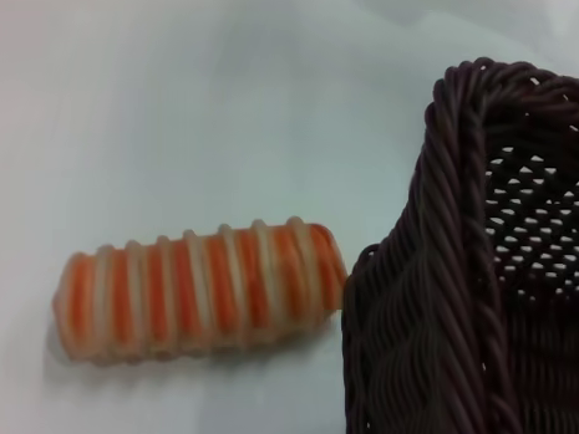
Input: For this image, is the spot at (472, 15) less than 0.3 m away from the camera? Answer in JSON.
Output: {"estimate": false}
Input: What's the depth of the spot at (257, 197) in this frame (m)? Answer in JSON.
Output: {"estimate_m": 0.380}
Input: From the camera, how far is the spot at (160, 10) (m)? Answer in JSON.
Output: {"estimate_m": 0.438}
Input: Need depth of the spot at (171, 56) from the camera. In m, please. Answer in JSON.
Output: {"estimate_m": 0.421}
Input: What's the z-distance of the spot at (197, 369) from the camera (m)? Answer in JSON.
Output: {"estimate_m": 0.319}
Input: Give an estimate of the distance between the spot at (41, 209) and the spot at (257, 197). In m, please. Answer in JSON.
Output: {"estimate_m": 0.103}
